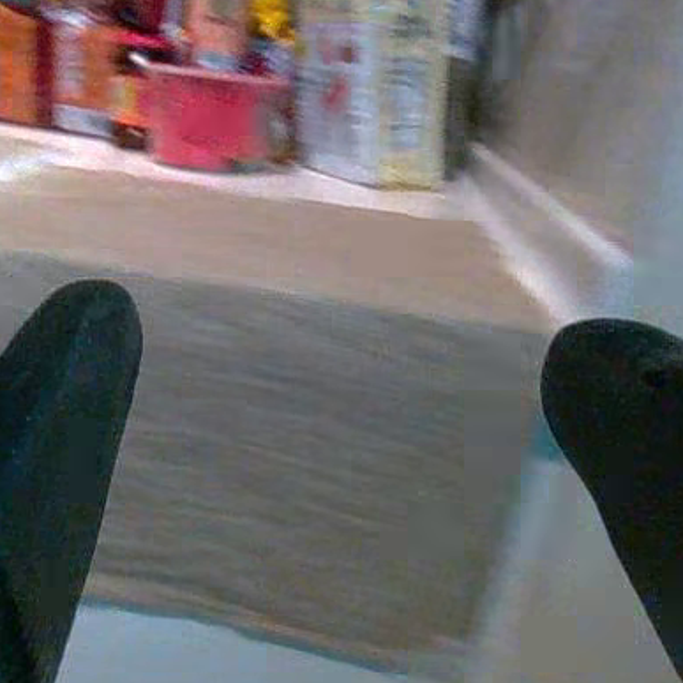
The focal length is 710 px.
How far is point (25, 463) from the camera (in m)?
0.063
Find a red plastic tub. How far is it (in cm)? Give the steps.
Position in the image: (195, 129)
Opposite edges: (150, 113), (280, 128)
Span in the image = √((280 - 150)² + (128 - 113)²) = 131 px
Real span ≈ 10.9 cm
Depth = focal length · real span / span in the image = 710 · 10.9 / 131 = 59.1 cm
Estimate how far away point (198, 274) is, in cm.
30.5
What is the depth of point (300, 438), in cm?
32.1
